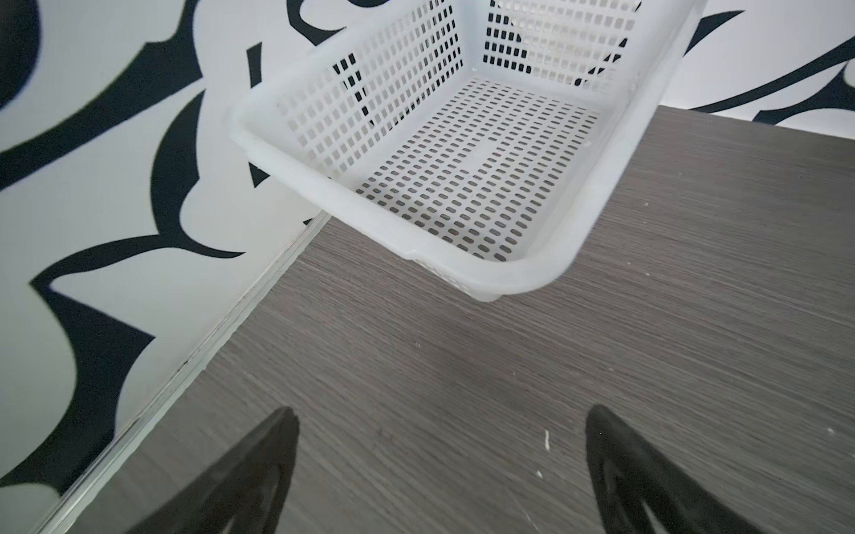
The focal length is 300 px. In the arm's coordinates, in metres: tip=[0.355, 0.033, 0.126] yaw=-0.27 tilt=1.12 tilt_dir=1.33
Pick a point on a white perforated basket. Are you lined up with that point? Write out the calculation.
White perforated basket: at (486, 273)
Going straight down, the gripper lands at: (444, 466)
Error right in the image ≈ 0.025 m
Error up in the image ≈ 0.059 m
Image right, in the arm's axes = (cos(yaw), sin(yaw)) = (cos(-0.27), sin(-0.27)) = (0.964, -0.267)
Image up, in the arm's axes = (-sin(yaw), cos(yaw)) = (0.267, 0.964)
Move = error right × image right + error up × image up = 0.025 × (0.964, -0.267) + 0.059 × (0.267, 0.964) = (0.040, 0.050) m
Target = tip + move = (0.355, 0.033) + (0.040, 0.050) = (0.395, 0.083) m
Distance to move = √(0.040² + 0.050²) = 0.064 m
Lined up (within 0.02 m)? 0.064 ≥ 0.02, so no
